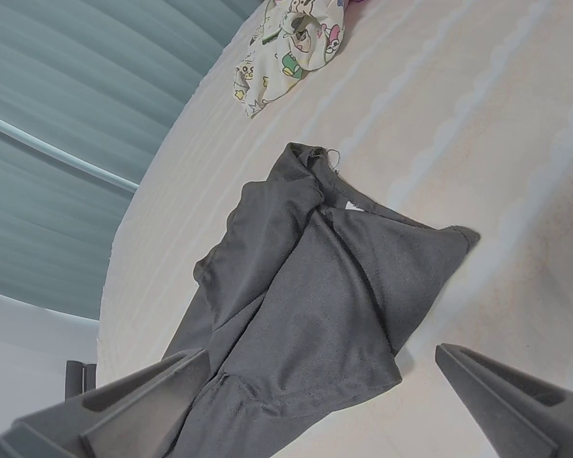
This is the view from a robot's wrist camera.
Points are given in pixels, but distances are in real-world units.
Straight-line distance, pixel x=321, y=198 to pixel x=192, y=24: 62.9 in.
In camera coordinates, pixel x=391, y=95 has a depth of 7.8 in.
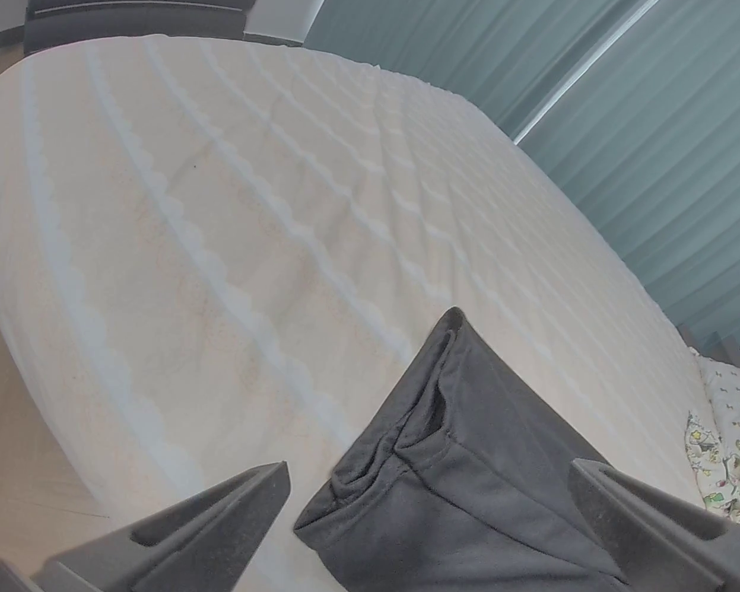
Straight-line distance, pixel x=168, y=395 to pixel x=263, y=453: 2.2 in.
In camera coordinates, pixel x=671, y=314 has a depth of 48.8 in.
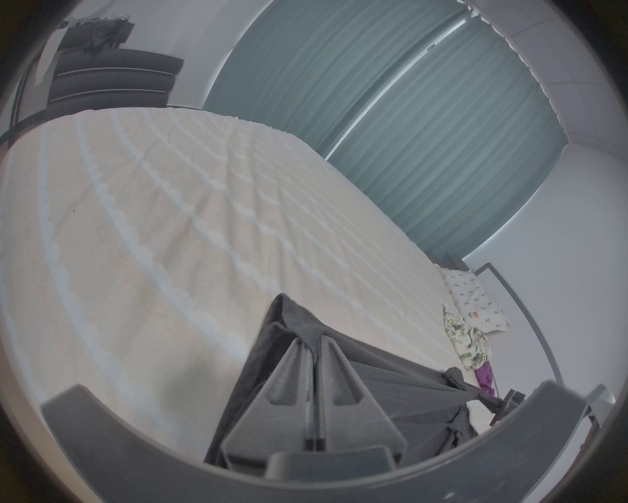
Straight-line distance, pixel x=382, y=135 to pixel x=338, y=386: 65.4 in.
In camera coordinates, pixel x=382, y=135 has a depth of 47.9 in.
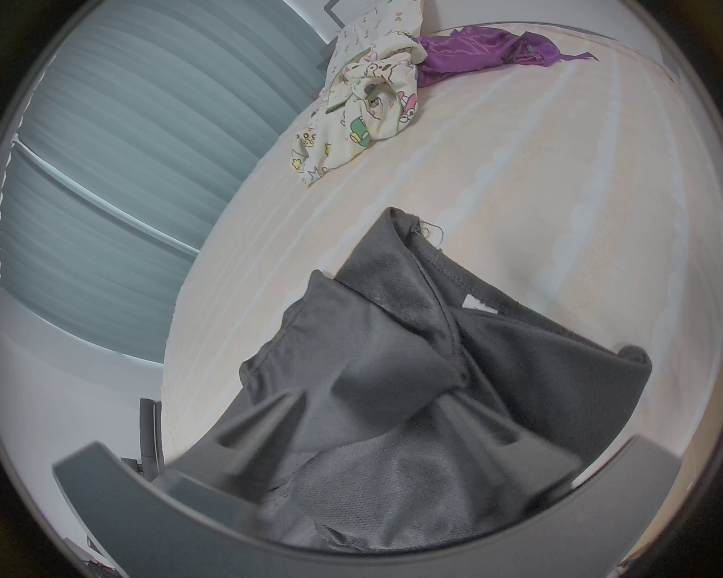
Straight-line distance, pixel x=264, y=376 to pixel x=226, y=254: 17.5 in.
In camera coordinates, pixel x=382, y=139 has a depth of 8.8 in.
